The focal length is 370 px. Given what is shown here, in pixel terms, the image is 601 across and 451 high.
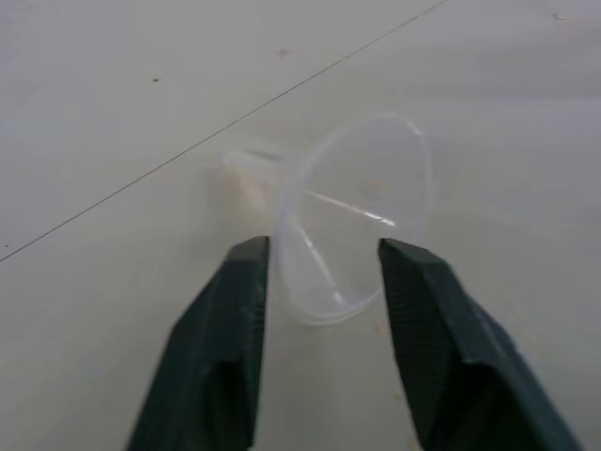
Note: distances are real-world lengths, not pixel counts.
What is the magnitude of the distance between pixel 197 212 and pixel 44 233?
60 millimetres

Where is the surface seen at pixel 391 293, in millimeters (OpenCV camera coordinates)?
(22, 16, 88)

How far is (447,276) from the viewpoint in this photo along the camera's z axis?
0.241 feet

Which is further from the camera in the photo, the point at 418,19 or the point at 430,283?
the point at 418,19

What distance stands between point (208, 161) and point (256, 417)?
12.2 centimetres

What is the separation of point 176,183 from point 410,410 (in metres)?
0.129

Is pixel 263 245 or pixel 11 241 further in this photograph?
pixel 11 241

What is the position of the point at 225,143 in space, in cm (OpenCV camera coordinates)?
(-3.5, -3.9, 17.6)

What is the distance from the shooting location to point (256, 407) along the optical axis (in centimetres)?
7.3

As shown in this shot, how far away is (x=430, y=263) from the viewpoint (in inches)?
3.02

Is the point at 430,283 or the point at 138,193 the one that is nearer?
the point at 430,283

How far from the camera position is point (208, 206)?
155 millimetres

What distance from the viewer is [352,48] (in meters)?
0.236

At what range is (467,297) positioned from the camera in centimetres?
7.0

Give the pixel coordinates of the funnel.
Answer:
(361, 212)

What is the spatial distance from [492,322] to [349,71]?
18.6cm

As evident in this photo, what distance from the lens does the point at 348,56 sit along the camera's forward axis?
0.229 meters

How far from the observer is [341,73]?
21.5cm
